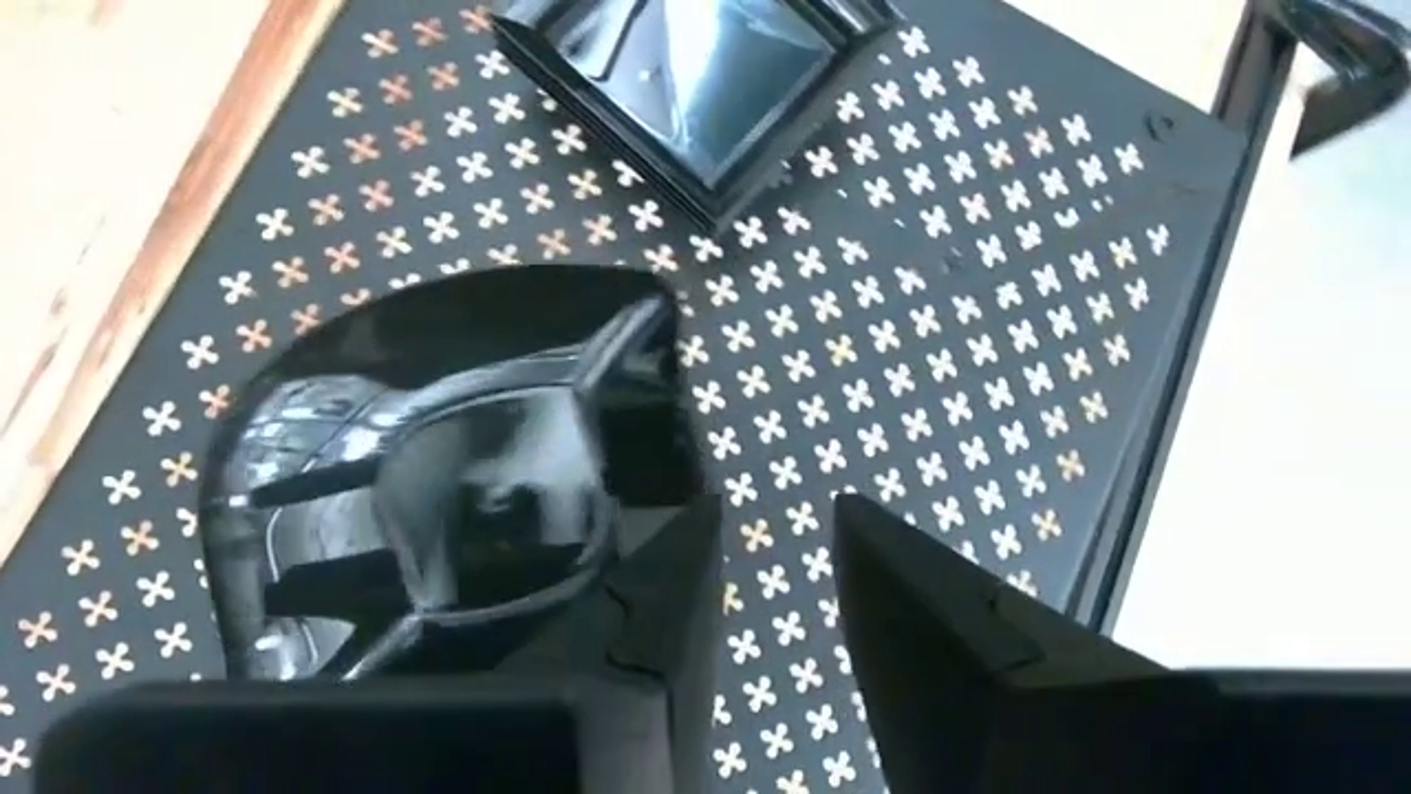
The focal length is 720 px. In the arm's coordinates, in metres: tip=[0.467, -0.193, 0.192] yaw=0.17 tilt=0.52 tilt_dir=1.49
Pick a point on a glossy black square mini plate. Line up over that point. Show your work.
Glossy black square mini plate: at (697, 80)
Going straight down, the gripper lands at: (732, 511)
Gap right in the picture ≈ -0.011 m
Gap up in the picture ≈ 0.089 m
Picture right, in the arm's axes = (cos(yaw), sin(yaw)) = (cos(0.17), sin(0.17)) = (0.986, 0.169)
Picture up, in the arm's axes = (-sin(yaw), cos(yaw)) = (-0.169, 0.986)
Move = gap right * picture right + gap up * picture up = -0.011 * (0.986, 0.169) + 0.089 * (-0.169, 0.986) = (-0.026, 0.086) m
Goal = tip + move = (0.467, -0.193) + (-0.026, 0.086) = (0.441, -0.107) m
Distance to move = sqrt((-0.026)^2 + 0.086^2) = 0.090 m
Lined up before moving (within 0.02 m)? 0.090 >= 0.02, so no
